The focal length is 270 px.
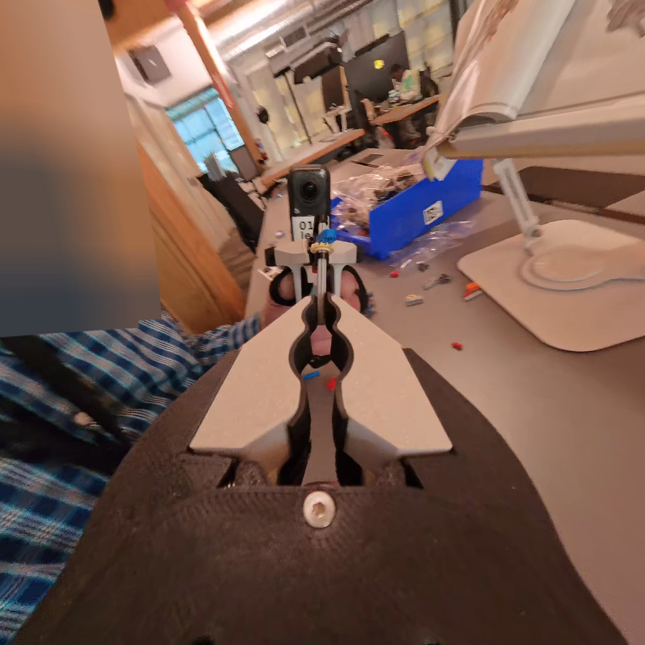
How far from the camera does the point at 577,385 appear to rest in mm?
227

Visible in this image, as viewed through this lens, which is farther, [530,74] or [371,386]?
[530,74]

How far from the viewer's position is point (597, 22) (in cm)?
20.2

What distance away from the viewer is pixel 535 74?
233 mm

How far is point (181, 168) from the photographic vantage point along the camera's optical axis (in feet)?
15.470

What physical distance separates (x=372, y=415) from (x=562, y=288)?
344 millimetres

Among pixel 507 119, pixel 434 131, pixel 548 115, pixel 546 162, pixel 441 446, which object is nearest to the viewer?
pixel 441 446

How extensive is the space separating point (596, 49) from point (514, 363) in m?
0.250

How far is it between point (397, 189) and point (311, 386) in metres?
0.388

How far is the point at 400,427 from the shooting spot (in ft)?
0.224

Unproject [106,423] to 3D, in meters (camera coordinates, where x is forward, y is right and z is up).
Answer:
(0.201, -0.161, -0.075)

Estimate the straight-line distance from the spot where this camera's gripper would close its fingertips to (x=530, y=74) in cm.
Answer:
27.9

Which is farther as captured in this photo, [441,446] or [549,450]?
[549,450]

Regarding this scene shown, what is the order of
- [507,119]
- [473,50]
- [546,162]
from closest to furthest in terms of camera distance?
1. [507,119]
2. [473,50]
3. [546,162]

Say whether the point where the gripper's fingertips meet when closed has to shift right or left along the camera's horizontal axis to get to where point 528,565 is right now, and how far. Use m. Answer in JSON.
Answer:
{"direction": "right", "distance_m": 0.032}

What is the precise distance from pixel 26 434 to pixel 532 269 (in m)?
0.497

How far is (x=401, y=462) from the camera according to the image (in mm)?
62

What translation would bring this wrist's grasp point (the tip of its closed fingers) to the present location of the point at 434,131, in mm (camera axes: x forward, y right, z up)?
(203, 147, 236)

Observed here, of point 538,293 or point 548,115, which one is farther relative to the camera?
point 538,293

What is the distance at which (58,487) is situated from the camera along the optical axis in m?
0.170

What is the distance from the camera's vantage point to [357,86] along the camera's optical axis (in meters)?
4.724

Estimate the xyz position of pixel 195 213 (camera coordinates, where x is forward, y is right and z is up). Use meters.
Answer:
(4.555, -2.146, 1.835)

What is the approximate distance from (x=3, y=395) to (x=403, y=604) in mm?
245

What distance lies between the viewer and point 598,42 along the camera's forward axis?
0.655ft

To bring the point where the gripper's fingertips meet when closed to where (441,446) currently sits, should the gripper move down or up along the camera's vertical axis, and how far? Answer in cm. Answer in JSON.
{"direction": "down", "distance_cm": 4.4}

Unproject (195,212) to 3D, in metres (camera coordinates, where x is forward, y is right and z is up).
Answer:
(4.572, -2.143, 1.853)

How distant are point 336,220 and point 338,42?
5.680 feet
